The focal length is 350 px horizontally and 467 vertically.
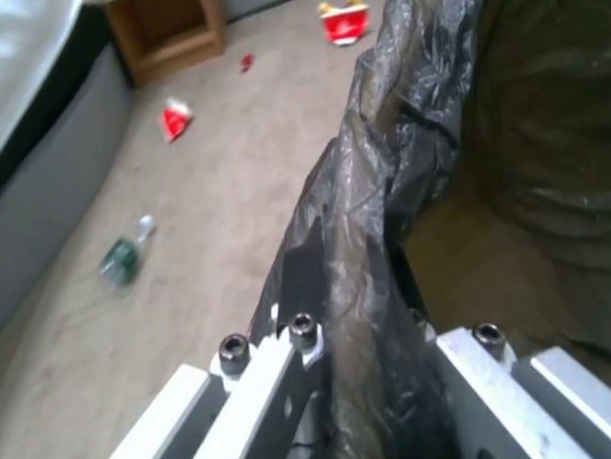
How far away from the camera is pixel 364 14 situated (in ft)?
4.24

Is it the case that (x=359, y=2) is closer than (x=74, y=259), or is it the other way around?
(x=74, y=259)

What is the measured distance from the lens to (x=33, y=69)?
94.7 centimetres

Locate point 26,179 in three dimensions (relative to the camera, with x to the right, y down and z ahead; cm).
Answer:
(-70.6, -9.5, 89.5)

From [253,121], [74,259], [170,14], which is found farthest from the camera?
[170,14]

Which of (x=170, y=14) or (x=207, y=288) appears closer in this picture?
(x=207, y=288)

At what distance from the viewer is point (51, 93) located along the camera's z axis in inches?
40.98

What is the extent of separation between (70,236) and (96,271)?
22.8 cm

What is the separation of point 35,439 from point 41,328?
23.1 cm

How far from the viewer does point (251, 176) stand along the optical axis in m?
0.94

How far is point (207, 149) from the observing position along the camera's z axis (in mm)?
1111

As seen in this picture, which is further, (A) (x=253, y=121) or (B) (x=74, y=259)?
(A) (x=253, y=121)

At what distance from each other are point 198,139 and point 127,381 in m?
0.68

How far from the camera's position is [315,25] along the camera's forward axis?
4.886ft

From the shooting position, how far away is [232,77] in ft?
4.57

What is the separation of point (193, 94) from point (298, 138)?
616mm

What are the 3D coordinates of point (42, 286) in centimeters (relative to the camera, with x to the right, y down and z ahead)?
(-64.3, 10.5, 86.6)

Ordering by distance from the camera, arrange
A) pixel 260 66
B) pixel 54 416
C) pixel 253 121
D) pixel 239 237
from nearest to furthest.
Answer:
pixel 54 416
pixel 239 237
pixel 253 121
pixel 260 66

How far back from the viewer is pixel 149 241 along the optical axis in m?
0.88

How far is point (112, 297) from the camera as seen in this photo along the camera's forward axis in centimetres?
78.0

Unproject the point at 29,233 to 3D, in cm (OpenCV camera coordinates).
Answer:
(-69.4, 0.7, 89.1)

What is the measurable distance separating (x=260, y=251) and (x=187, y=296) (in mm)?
162

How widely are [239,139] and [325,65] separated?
14.93 inches
